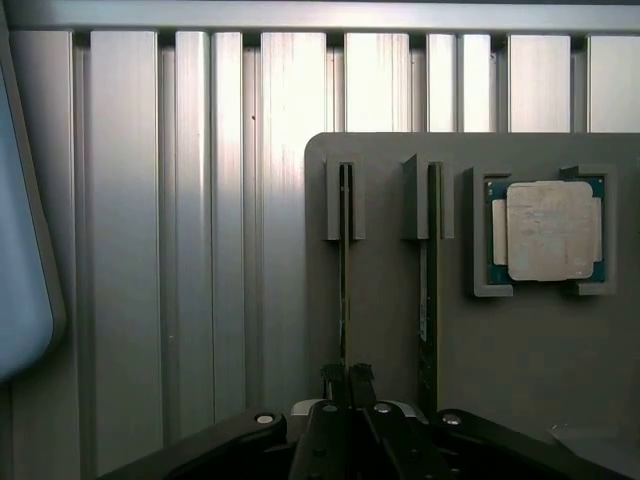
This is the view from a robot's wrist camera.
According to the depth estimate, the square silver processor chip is 17.0 cm from the camera.
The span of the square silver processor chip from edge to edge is 4.1 cm.
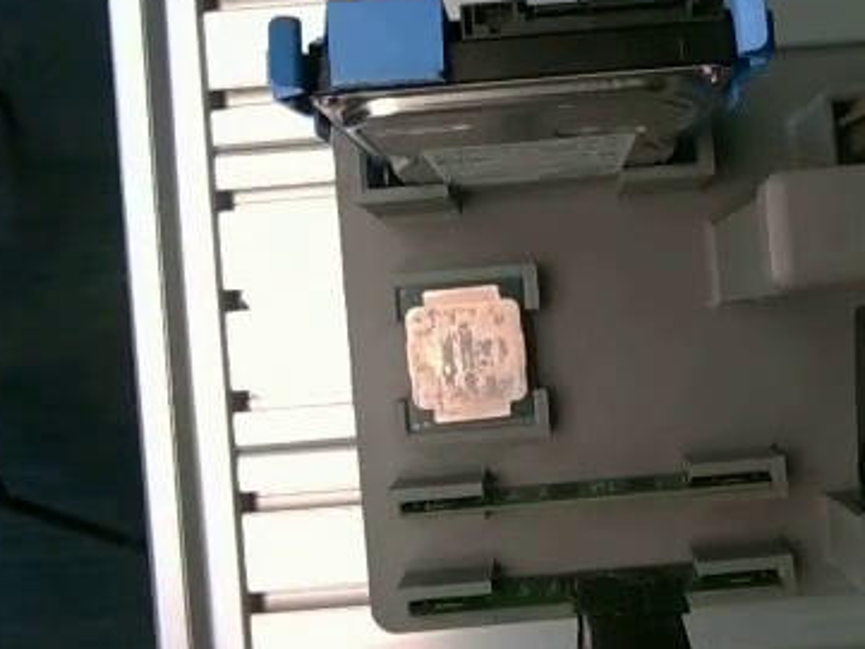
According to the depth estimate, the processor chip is 35.0 cm from the camera.
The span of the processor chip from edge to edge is 4.3 cm.
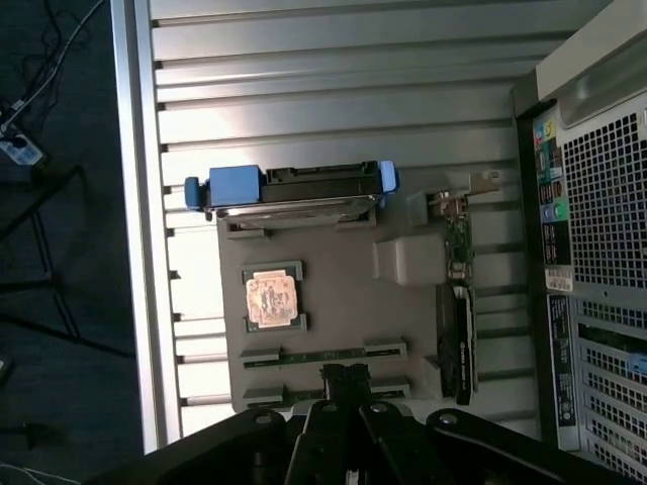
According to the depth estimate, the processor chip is 35.1 cm from the camera.
